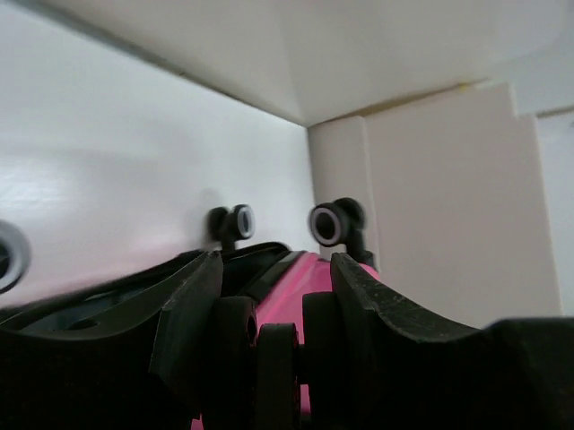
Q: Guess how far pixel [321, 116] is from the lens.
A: It's 88.1cm away.
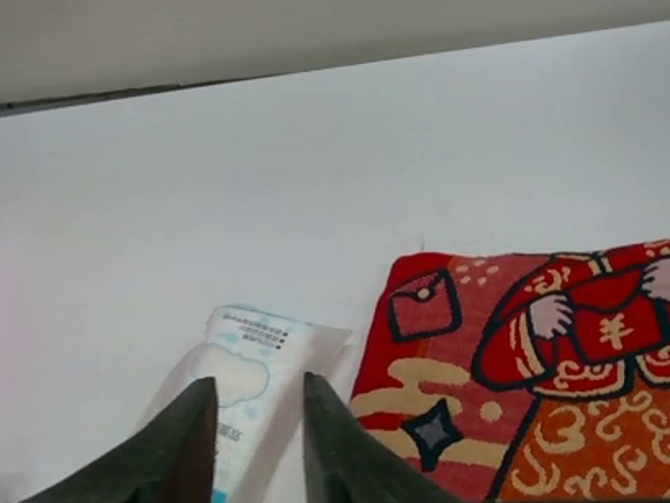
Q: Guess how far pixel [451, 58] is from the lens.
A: It's 57.7cm away.
